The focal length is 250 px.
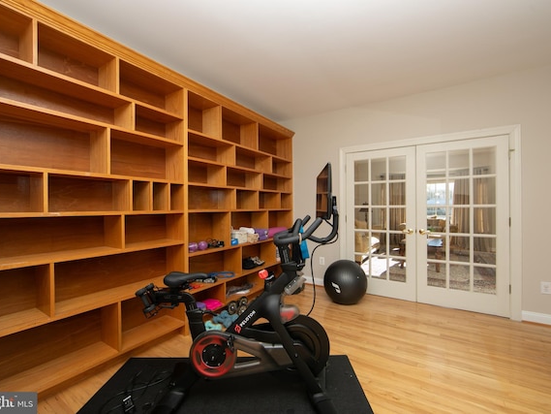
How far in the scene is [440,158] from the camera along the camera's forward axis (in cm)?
288

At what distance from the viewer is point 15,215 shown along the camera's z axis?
1.38 metres

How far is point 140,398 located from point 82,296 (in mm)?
868

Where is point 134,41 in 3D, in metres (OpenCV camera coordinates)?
(-1.17, -1.37, 2.06)

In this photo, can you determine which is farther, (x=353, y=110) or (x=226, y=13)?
(x=353, y=110)

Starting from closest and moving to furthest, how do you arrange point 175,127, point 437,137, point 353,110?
1. point 175,127
2. point 437,137
3. point 353,110

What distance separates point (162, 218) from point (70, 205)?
72 cm

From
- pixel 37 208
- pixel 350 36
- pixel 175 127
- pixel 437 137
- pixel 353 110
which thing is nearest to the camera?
pixel 37 208

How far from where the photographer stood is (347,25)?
187 centimetres

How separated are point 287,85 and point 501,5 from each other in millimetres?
1836

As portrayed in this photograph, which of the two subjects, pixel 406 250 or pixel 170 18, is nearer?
pixel 170 18

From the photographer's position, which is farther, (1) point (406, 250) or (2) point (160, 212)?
(1) point (406, 250)

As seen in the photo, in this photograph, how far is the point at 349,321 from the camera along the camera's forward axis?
256 cm

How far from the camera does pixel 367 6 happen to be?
169 centimetres

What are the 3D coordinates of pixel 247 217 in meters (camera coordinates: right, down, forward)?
(-0.39, 0.15, 3.49)

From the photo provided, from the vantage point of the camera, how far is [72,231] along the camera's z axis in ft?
6.08

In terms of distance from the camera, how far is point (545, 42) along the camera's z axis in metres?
2.03

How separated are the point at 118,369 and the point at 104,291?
23.2 inches

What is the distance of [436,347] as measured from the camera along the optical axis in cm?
205

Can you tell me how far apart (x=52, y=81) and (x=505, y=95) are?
399cm

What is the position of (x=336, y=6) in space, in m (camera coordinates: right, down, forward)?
(0.42, -1.39, 1.69)

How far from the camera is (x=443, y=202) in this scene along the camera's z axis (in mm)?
2886

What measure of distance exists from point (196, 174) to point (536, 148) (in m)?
3.53
